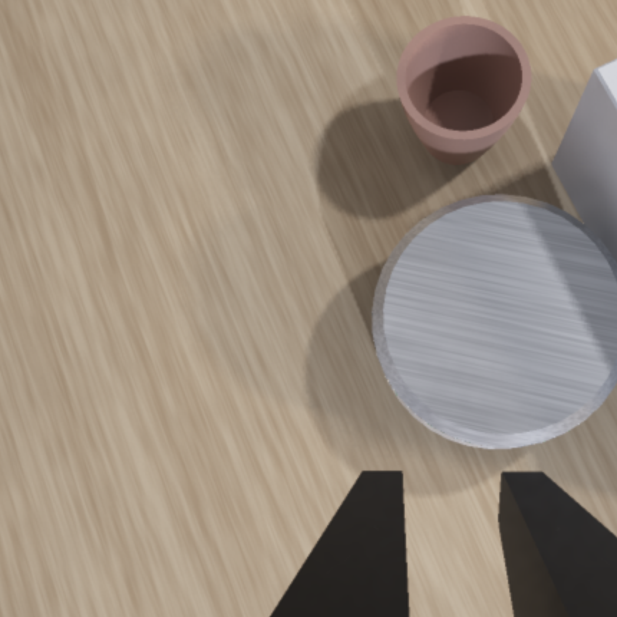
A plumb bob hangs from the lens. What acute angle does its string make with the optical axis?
~15°
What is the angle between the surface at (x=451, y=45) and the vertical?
~10°
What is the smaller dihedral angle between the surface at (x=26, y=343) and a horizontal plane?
~0°
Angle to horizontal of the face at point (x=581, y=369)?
~0°
